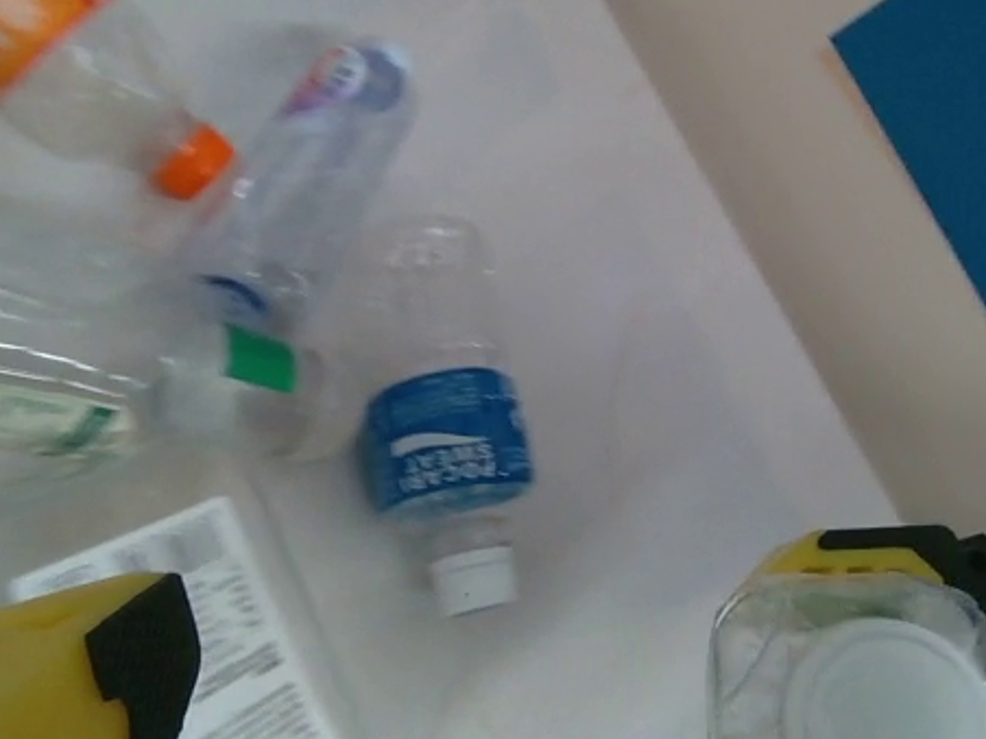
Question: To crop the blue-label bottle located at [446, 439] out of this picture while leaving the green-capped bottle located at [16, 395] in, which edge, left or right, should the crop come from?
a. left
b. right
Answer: b. right

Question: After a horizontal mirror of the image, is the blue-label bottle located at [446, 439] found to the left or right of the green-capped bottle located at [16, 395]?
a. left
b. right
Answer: a. left

